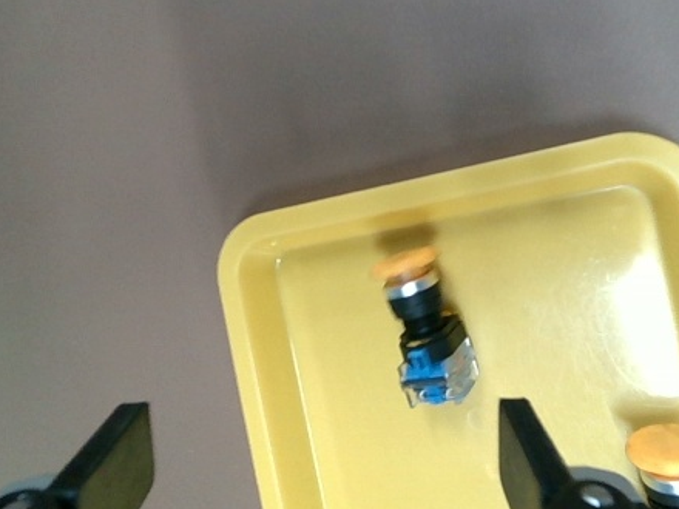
Prompt: In this image, how far are the gripper's fingertips from the tray located at (577, 269)?
Response: About 7.5 inches.

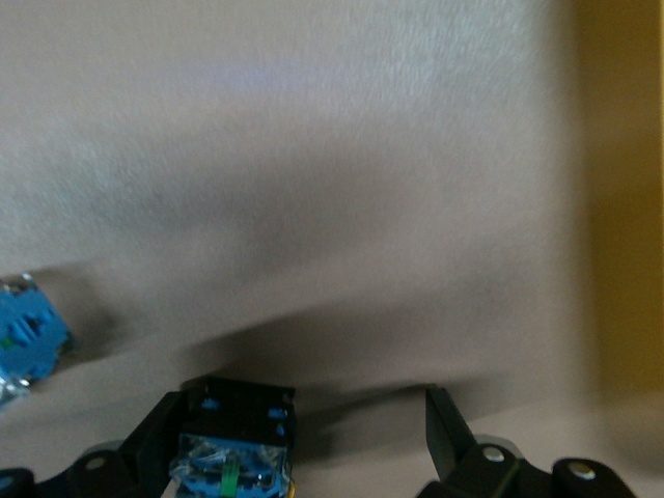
Prompt: In this image, how far are the gripper's fingertips from the blue block located at (233, 441)?
Response: About 1.9 inches.

